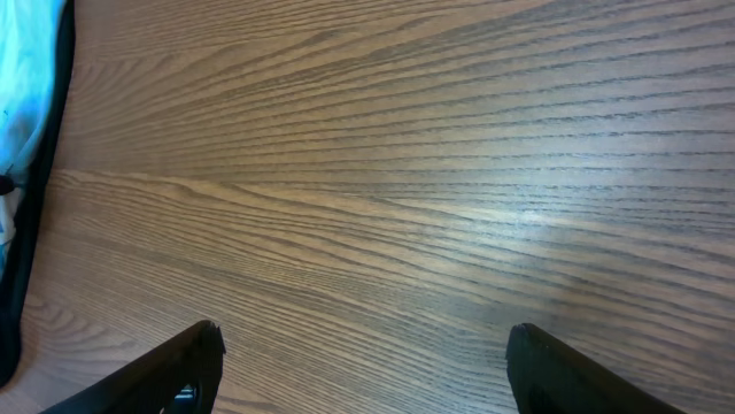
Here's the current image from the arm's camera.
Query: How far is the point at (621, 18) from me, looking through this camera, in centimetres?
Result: Approx. 19.0 centimetres
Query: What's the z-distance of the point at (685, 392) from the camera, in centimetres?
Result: Approx. 17.1 centimetres
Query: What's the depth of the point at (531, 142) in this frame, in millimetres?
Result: Approx. 208 millimetres
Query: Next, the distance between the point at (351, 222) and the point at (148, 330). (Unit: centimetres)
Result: Approx. 24.6 centimetres
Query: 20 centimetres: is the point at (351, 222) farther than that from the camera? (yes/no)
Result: Yes
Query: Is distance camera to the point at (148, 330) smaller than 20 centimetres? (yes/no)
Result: No
